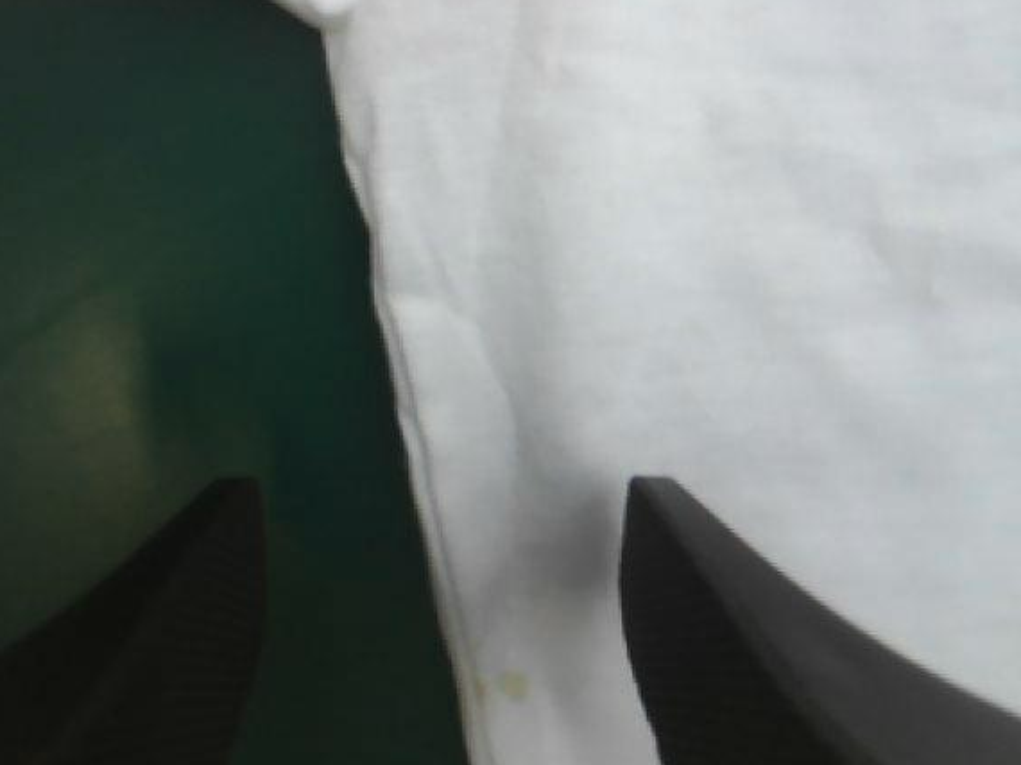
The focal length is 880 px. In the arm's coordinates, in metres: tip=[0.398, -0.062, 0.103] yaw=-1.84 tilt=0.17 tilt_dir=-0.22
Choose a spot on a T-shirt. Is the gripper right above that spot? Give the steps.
T-shirt: pixel (685, 172)
Where the gripper would land: (451, 488)
Error right in the picture ≈ 0.035 m
Error up in the picture ≈ 0.048 m
Picture right, in the arm's axes = (cos(yaw), sin(yaw)) = (cos(-1.84), sin(-1.84)) = (-0.266, -0.964)
Picture up, in the arm's axes = (-sin(yaw), cos(yaw)) = (0.964, -0.266)
Move = error right × picture right + error up × picture up = 0.035 × (-0.266, -0.964) + 0.048 × (0.964, -0.266) = (0.037, -0.047) m
New position = tip + move = (0.398, -0.062) + (0.037, -0.047) = (0.435, -0.109) m
Distance to move = √(0.037² + (-0.047)²) = 0.060 m
Lined up (within 0.02 m)? 0.060 ≥ 0.02, so no
